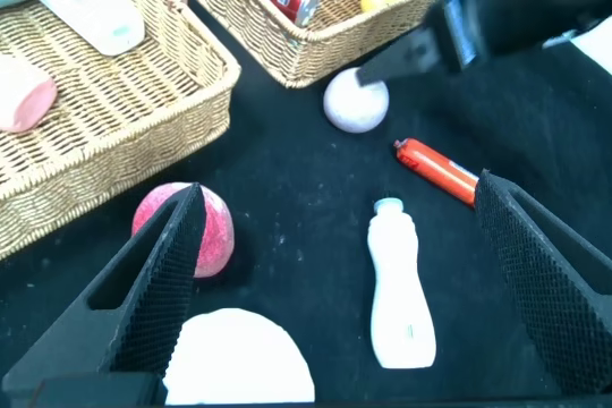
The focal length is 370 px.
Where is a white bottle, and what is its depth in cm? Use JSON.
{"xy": [401, 323], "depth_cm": 26.7}
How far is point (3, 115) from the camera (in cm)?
25.7
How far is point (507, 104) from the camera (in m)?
0.487
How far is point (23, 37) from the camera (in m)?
0.316
